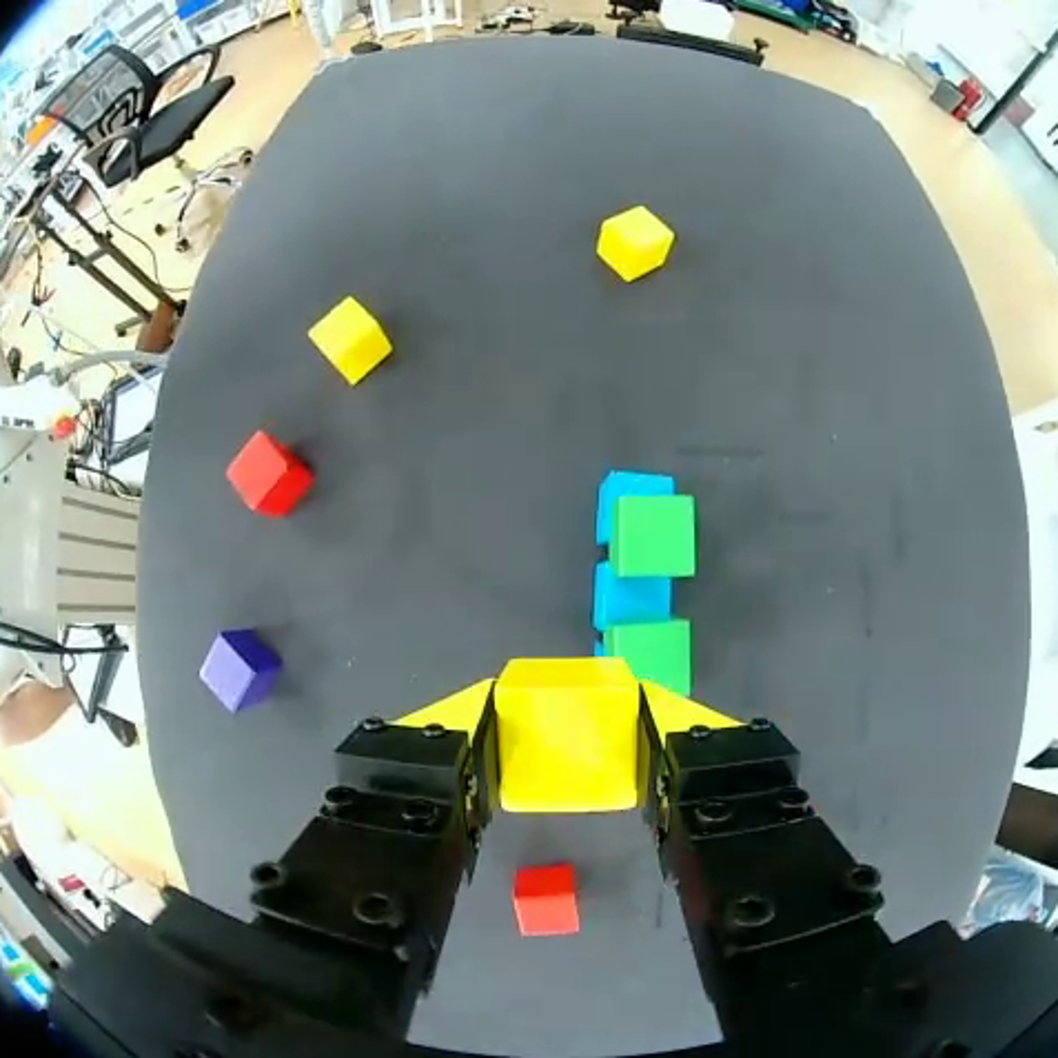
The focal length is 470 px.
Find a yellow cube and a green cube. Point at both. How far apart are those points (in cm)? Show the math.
Yellow cube: at (637, 242), depth ≈ 22.8 cm
Green cube: at (650, 537), depth ≈ 17.4 cm
Offset in the image plane ≈ 16.0 cm
Depth offset = 22.8 - 17.4 = 5.4 cm
Straight-line distance = √(offset in the image plane² + depth offset²) = √(16.0² + 5.4²) = 16.9 cm
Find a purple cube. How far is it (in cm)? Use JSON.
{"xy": [242, 666], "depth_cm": 17.5}
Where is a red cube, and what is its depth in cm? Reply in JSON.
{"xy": [267, 471], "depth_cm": 19.0}
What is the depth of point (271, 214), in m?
0.242
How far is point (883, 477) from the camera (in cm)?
25.1
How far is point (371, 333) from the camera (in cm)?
21.0
